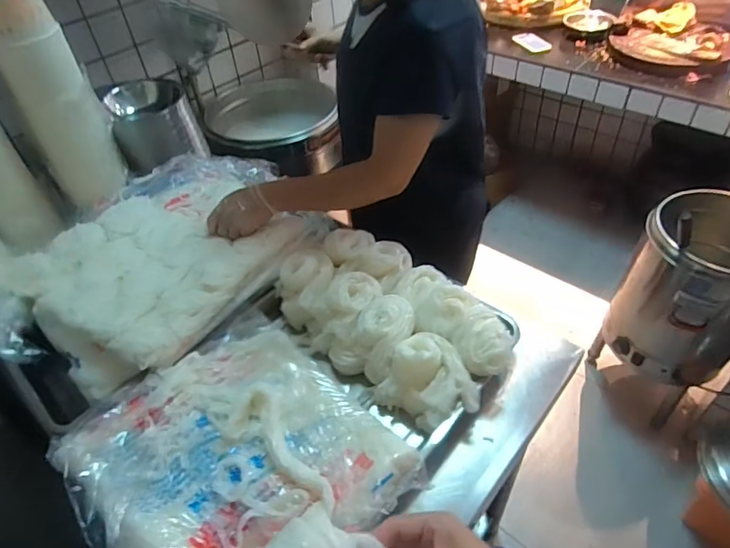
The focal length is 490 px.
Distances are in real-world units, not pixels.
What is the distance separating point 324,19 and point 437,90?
95.6 cm

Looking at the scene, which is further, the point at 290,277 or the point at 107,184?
the point at 107,184

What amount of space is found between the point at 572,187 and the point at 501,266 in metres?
0.689

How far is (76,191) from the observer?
3.263 feet

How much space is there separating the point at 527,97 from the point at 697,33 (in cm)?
87.1

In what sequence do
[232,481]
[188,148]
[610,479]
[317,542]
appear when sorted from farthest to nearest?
[610,479] > [188,148] > [232,481] > [317,542]

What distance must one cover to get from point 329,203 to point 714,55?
1.379 metres

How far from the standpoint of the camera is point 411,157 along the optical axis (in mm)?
827

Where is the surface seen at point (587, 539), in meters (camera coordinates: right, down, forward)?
(0.592, 0.708, 1.311)

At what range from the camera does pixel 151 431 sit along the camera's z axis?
0.675 metres

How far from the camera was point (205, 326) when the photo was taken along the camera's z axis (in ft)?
2.632

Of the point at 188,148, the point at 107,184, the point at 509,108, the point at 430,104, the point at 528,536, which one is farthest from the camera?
the point at 509,108

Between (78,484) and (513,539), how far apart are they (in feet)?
3.708

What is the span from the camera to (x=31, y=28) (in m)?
0.817

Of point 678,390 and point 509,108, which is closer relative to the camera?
point 678,390

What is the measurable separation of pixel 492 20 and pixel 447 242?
4.133ft

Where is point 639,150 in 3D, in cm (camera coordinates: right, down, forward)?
(117.5, -52.8, 210.2)

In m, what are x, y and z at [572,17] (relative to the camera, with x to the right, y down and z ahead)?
(0.754, -0.931, 1.788)

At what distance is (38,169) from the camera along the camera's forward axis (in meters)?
0.999

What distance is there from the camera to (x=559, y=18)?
5.910 ft

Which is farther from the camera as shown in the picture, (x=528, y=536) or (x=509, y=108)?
(x=509, y=108)

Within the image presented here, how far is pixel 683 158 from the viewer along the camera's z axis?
1.940 meters

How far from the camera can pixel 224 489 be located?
627 millimetres
